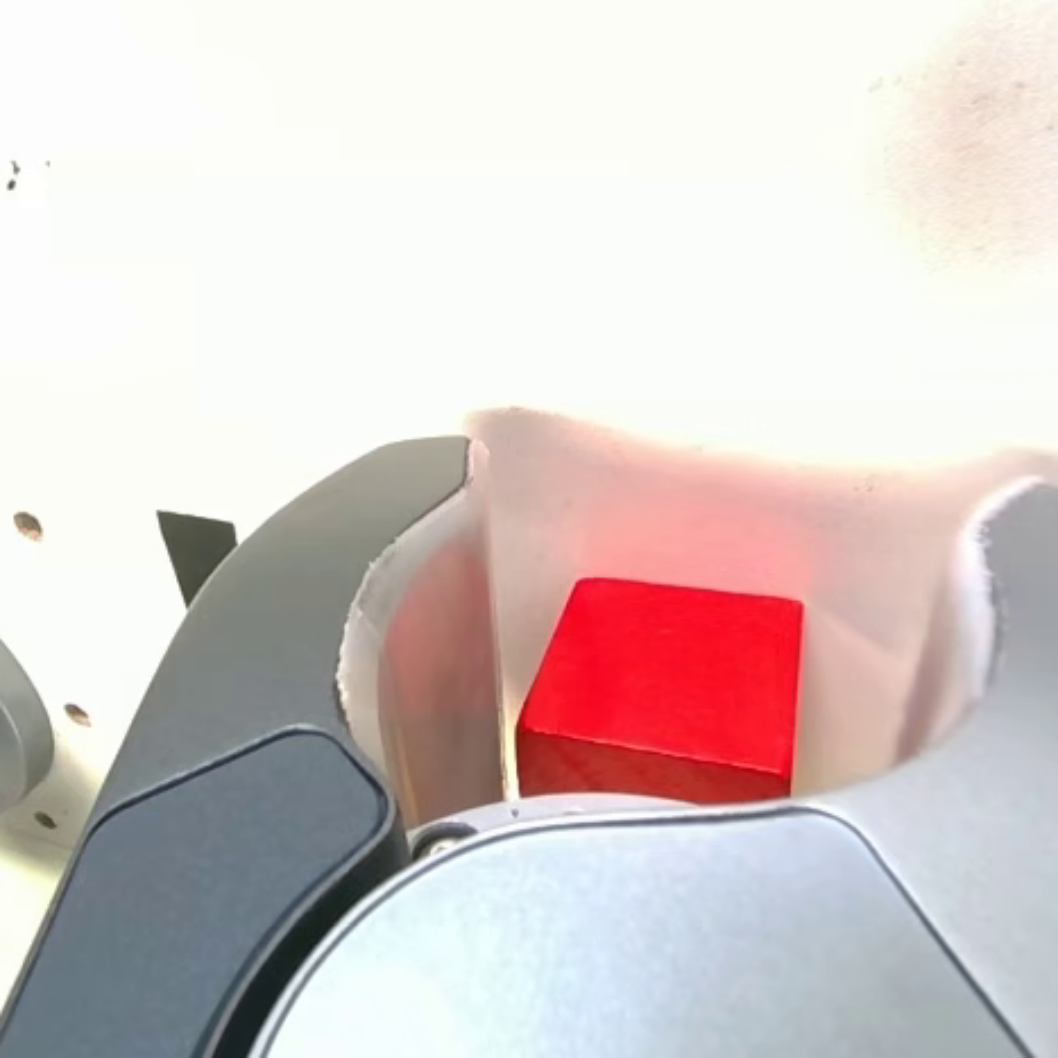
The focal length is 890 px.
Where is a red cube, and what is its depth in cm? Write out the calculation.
Position in the image: (662, 696)
Edges: (533, 685), (795, 698)
Span in the image = √((795 − 533)² + (698 − 685)²) = 262 px
True span ≈ 3.8 cm
Distance from the camera = focal length × true span ÷ span in the image = 890 × 3.8 ÷ 262 = 12.9 cm
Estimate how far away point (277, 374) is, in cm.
16.2
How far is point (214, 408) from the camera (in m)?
0.172
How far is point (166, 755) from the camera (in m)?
0.074
